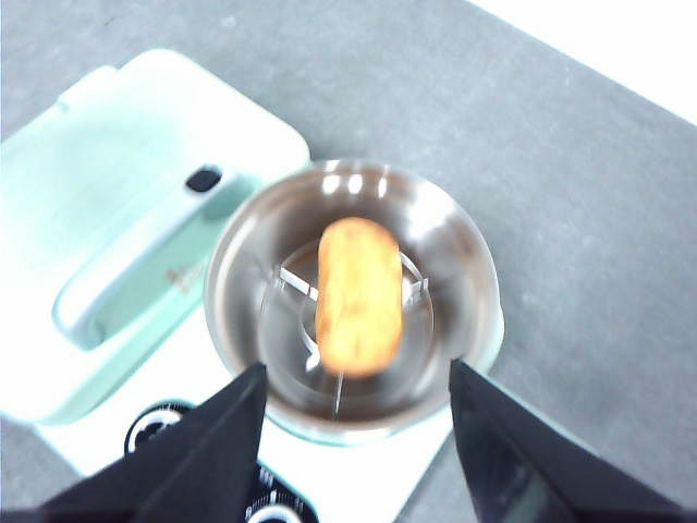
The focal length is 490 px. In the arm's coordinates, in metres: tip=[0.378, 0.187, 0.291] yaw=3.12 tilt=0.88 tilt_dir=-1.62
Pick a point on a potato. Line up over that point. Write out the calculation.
Potato: at (358, 295)
Where the gripper would land: (349, 450)
Gap right in the picture ≈ 0.004 m
Gap up in the picture ≈ 0.076 m
Picture right, in the arm's axes = (cos(yaw), sin(yaw)) = (cos(3.12), sin(3.12)) = (-1.000, 0.022)
Picture up, in the arm's axes = (-sin(yaw), cos(yaw)) = (-0.022, -1.000)
Move = gap right × picture right + gap up × picture up = 0.004 × (-1.000, 0.022) + 0.076 × (-0.022, -1.000) = (-0.006, -0.076) m
Target = tip + move = (0.378, 0.187) + (-0.006, -0.076) = (0.372, 0.111) m
Length of the move = √((-0.006)² + (-0.076)²) = 0.076 m
Lined up before moving (within 0.02 m)? 0.076 ≥ 0.02, so no
